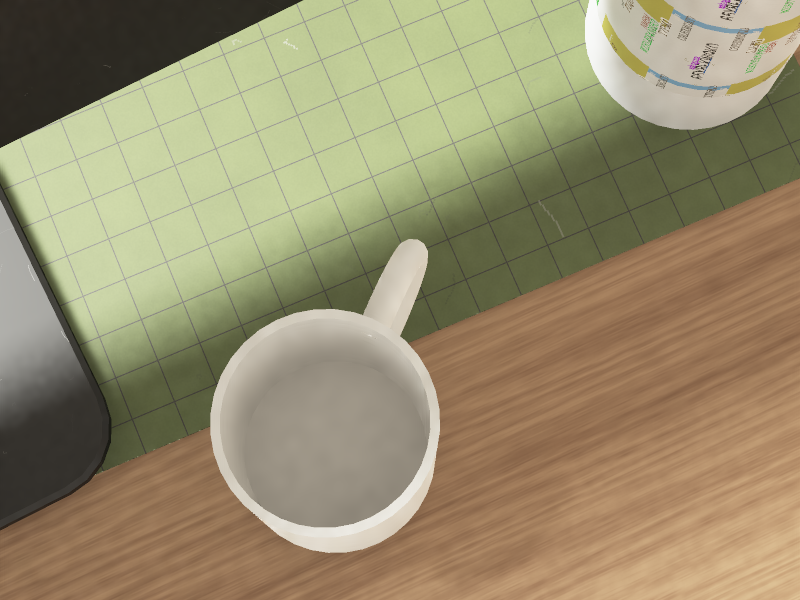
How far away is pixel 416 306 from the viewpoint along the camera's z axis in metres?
0.654

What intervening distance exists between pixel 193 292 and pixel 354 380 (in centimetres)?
6.8

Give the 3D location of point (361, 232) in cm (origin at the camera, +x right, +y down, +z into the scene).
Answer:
(-1.4, -2.5, 66.0)

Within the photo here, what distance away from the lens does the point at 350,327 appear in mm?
574

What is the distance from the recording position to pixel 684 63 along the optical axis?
1.959 feet

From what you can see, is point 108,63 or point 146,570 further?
point 146,570

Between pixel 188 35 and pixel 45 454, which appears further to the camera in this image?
pixel 45 454

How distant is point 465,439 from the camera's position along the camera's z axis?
646 millimetres

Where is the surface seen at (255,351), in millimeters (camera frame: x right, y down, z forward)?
(-46, 16, 569)

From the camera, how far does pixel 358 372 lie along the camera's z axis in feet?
2.118

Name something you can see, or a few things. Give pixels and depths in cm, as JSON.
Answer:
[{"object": "mug", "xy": [332, 418], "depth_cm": 64.2}]

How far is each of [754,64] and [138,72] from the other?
0.207 meters

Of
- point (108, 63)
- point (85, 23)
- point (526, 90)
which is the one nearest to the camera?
point (85, 23)

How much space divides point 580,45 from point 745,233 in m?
0.093

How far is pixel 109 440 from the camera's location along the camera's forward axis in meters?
0.640

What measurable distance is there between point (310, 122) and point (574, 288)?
116mm

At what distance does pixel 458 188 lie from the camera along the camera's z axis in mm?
663

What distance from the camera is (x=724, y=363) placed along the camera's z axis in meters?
0.651
